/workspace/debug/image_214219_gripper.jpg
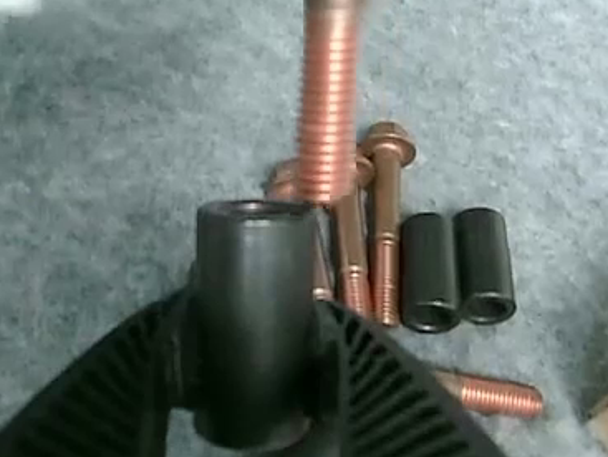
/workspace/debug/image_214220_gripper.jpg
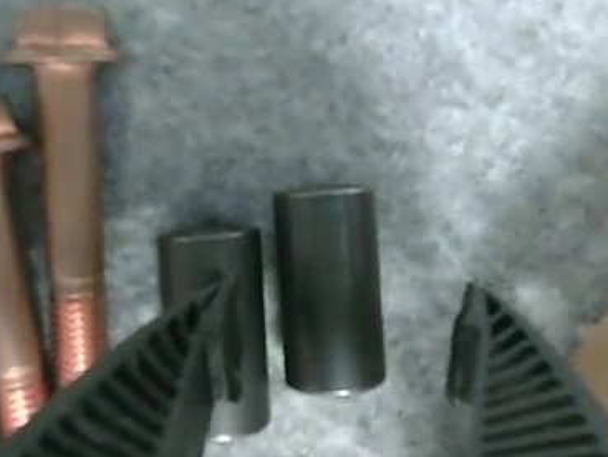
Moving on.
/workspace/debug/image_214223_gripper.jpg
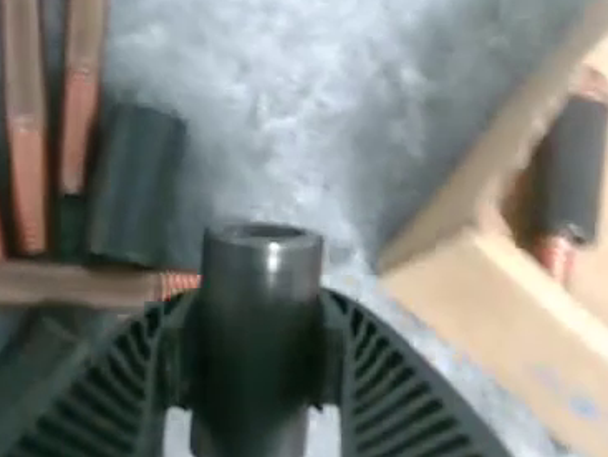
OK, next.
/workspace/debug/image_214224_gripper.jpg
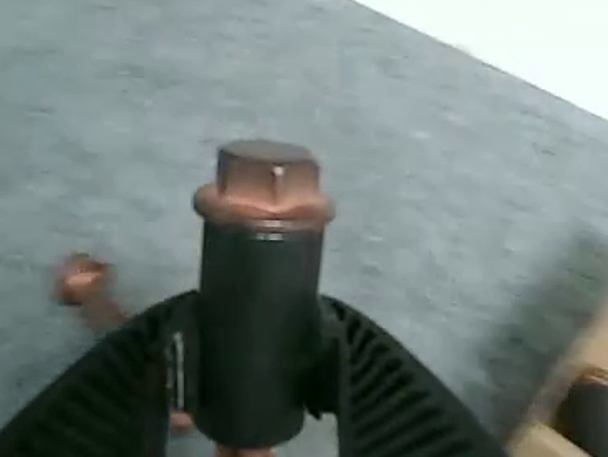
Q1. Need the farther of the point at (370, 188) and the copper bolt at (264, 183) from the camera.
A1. the point at (370, 188)

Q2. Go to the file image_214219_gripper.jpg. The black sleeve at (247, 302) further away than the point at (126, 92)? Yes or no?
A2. no

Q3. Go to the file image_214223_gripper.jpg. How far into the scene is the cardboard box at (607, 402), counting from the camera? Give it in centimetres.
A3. 14.3 cm

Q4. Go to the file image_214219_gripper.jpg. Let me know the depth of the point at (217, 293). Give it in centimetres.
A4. 11.2 cm

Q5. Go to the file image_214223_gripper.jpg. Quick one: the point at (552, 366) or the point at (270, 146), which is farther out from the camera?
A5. the point at (270, 146)

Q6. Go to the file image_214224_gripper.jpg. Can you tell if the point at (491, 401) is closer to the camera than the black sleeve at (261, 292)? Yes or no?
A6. no

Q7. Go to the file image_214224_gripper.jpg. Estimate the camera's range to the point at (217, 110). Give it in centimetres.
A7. 35.3 cm

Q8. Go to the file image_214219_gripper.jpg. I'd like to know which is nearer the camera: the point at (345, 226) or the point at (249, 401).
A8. the point at (249, 401)

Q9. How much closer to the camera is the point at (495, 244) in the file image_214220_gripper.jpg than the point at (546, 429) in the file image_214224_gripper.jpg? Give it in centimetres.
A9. 5.8 cm

